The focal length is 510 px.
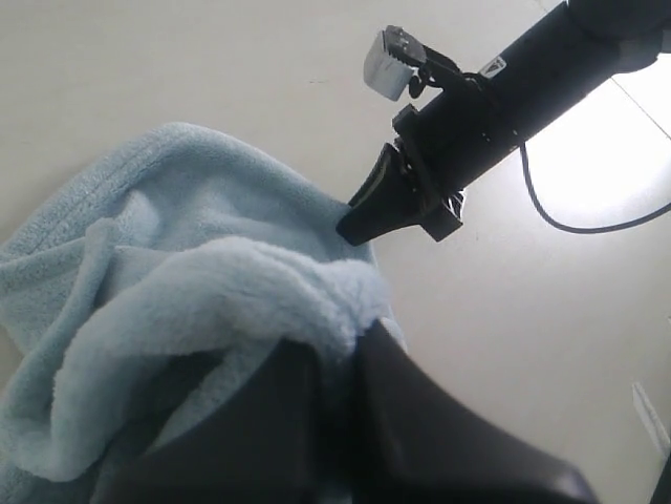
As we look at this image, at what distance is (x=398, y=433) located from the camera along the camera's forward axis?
0.065 meters

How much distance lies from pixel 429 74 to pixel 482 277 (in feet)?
0.690

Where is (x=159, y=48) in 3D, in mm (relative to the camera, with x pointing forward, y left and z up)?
(445, 149, 154)

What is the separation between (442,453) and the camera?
0.196 ft

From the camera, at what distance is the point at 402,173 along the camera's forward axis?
0.328m

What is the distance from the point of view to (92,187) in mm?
333

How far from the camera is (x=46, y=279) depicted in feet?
0.984

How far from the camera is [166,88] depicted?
0.425m

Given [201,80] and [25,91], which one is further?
[201,80]

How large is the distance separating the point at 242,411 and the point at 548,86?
28.3 centimetres

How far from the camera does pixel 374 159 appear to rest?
1.546 feet

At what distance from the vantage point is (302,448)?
0.061 m

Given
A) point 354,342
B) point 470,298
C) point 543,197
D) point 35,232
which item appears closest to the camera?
point 354,342

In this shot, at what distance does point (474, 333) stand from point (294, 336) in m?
0.353

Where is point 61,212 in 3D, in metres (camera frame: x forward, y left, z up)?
(0.320, 0.167, 0.010)

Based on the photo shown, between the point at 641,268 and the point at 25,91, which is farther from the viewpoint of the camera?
the point at 641,268

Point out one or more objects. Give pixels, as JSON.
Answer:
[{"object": "towel", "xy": [178, 274]}]

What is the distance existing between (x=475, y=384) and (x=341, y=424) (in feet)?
1.075
